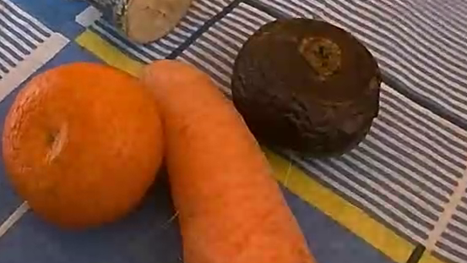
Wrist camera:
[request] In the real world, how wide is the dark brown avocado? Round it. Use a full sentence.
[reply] A grasp on the dark brown avocado requires a jaw opening of about 4 centimeters.
